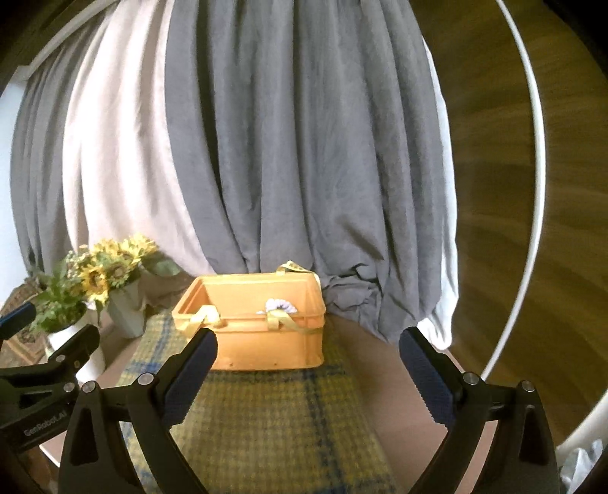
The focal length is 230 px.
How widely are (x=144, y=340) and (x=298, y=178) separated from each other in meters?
0.57

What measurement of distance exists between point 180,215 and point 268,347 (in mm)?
463

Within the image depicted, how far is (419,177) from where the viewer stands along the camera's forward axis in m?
0.41

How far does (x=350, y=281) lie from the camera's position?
2.114ft

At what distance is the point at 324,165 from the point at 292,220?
0.494ft

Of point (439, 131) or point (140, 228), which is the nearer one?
point (439, 131)

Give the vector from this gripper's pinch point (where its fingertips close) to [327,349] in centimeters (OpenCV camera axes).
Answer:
(4.5, 16.4, 37.8)

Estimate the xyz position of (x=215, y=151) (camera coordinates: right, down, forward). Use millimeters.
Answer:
(-229, -273, 503)

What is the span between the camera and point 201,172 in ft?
1.61

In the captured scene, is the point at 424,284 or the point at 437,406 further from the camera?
the point at 424,284

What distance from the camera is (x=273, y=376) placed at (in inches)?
16.88

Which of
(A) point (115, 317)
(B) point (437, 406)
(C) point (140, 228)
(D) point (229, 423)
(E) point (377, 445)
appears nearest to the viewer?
(B) point (437, 406)

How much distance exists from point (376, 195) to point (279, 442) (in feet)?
1.65

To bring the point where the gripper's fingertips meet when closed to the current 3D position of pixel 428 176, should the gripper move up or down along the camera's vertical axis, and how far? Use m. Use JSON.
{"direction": "up", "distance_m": 0.206}

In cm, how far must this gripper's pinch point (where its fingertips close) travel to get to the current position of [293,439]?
29.5

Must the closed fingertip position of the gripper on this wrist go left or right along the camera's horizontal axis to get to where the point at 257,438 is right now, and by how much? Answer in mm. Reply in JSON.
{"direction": "left", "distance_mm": 82}

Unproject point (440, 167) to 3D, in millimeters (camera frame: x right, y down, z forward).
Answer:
(277, -196, 404)

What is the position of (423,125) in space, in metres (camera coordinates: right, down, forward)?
(0.232, -0.271, 0.369)

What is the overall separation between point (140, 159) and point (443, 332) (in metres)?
0.91

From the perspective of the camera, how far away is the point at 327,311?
66.7 cm

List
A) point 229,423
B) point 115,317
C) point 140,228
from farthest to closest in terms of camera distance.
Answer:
1. point 140,228
2. point 115,317
3. point 229,423

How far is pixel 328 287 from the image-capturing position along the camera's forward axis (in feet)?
2.19

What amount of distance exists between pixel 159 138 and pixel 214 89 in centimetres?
22.8

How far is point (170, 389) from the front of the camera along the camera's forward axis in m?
0.06

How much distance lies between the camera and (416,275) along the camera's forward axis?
45.1cm

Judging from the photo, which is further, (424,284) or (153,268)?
(153,268)

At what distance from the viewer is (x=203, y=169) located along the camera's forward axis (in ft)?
1.60
